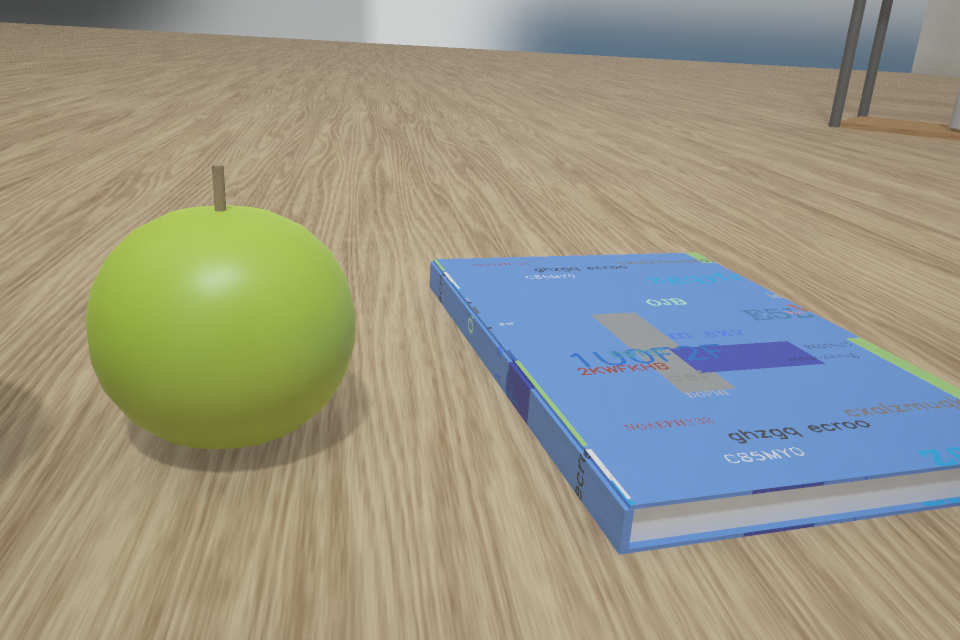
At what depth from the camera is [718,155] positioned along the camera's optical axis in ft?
2.380

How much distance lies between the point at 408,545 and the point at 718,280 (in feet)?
0.625

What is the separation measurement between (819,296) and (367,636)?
0.262 metres

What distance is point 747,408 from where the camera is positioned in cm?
19.7

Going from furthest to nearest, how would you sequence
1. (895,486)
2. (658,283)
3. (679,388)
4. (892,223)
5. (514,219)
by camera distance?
(892,223) > (514,219) > (658,283) > (679,388) > (895,486)

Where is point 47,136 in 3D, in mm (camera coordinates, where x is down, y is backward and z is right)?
(-143, -611, -338)

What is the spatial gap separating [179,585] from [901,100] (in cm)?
199.1

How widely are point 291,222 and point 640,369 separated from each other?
10.1 centimetres

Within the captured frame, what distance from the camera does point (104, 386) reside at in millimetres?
170

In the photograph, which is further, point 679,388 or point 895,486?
point 679,388

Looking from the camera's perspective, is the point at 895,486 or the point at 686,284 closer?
the point at 895,486

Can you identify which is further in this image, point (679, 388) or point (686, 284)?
point (686, 284)

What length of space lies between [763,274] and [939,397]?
15.1cm

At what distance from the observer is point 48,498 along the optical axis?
164 millimetres

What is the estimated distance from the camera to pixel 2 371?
0.718ft

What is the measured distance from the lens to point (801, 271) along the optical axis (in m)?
0.364

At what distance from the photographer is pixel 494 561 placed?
153 millimetres

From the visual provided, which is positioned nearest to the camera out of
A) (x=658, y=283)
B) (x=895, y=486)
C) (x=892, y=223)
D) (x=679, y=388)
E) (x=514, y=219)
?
(x=895, y=486)

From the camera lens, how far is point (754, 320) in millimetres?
260

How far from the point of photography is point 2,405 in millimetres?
200

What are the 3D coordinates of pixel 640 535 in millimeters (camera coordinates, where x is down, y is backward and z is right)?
(44, -159, 33)

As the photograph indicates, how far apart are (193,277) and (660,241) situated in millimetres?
289

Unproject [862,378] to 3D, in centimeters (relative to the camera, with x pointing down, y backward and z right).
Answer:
(1.6, -21.9, 10.7)
